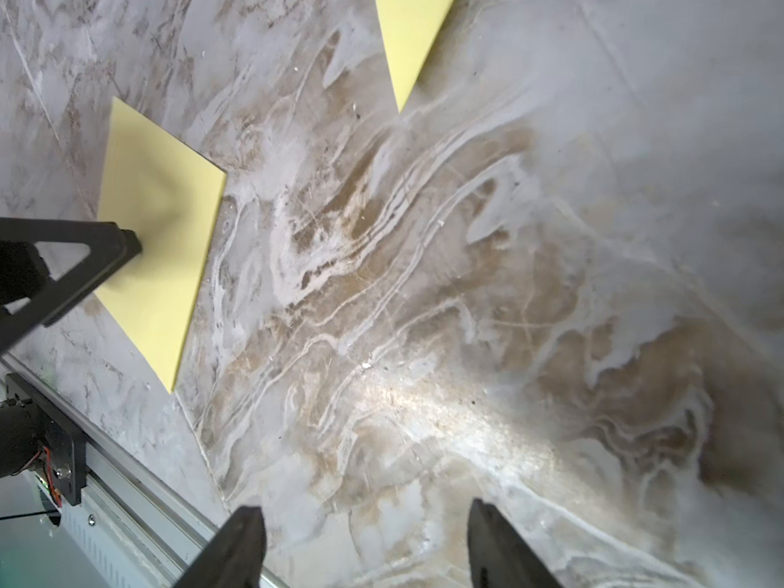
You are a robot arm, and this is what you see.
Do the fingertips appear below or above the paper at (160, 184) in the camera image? below
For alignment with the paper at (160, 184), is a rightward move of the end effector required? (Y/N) N
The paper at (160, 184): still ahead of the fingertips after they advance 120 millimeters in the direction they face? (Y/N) Y
